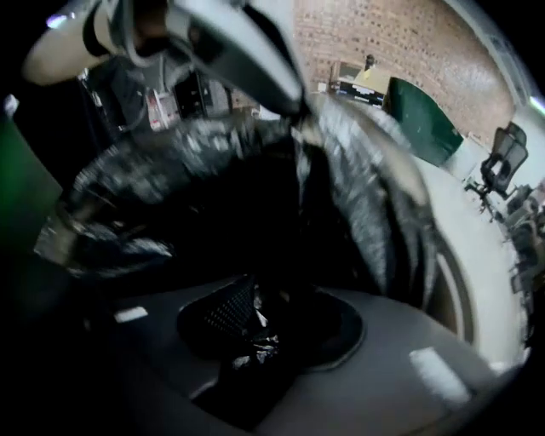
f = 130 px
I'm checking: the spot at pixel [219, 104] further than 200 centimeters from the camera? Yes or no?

No.

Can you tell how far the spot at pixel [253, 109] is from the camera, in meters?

1.332 meters.

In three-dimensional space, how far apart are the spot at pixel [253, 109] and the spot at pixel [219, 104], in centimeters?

41.7 centimeters.

